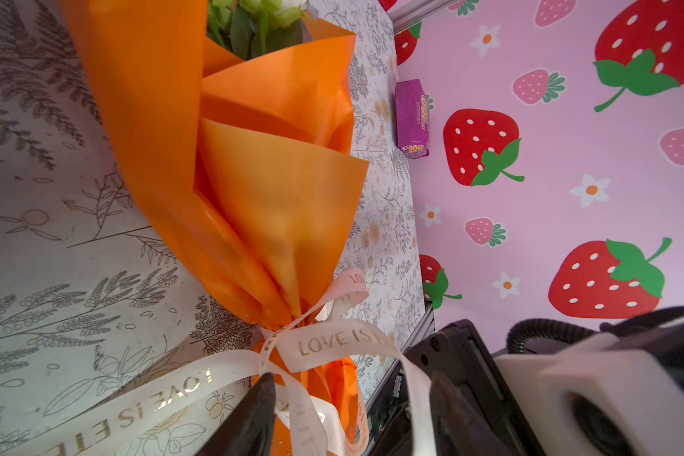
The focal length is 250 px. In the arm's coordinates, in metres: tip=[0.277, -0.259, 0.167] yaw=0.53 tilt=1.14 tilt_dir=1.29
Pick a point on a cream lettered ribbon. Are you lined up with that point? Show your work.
Cream lettered ribbon: pixel (112, 417)
Where the gripper would land if it went straight down: (157, 347)
Offset right in the picture ≈ -0.021 m
Offset up in the picture ≈ -0.033 m
Picture right, in the arm's axes = (cos(yaw), sin(yaw)) = (cos(0.53), sin(0.53)) = (0.863, 0.506)
Picture up, in the arm's axes = (-sin(yaw), cos(yaw)) = (-0.506, 0.863)
Move = offset right · picture right + offset up · picture up = -0.021 · (0.863, 0.506) + (-0.033) · (-0.506, 0.863) = (-0.001, -0.039) m
Goal = tip + move = (0.277, -0.259) + (-0.001, -0.039) = (0.276, -0.298) m
Length of the move = √((-0.001)² + (-0.039)²) = 0.039 m
Lined up (within 0.02 m)? 0.039 ≥ 0.02, so no
